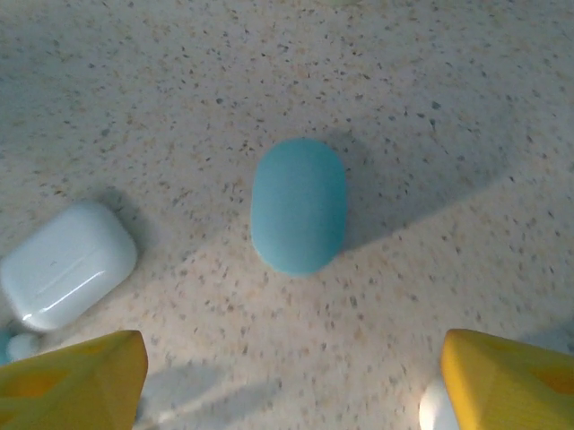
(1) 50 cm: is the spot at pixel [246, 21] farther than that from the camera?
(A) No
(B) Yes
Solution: A
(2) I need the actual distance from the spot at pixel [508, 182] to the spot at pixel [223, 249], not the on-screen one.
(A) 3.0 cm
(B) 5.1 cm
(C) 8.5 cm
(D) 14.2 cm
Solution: D
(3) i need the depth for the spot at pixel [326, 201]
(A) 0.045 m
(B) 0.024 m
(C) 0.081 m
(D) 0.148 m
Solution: D
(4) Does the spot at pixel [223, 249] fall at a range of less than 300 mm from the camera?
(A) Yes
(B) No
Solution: A
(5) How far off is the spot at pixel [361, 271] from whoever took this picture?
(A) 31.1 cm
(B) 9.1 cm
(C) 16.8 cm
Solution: C
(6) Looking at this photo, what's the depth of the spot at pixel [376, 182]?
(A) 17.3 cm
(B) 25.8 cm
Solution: A
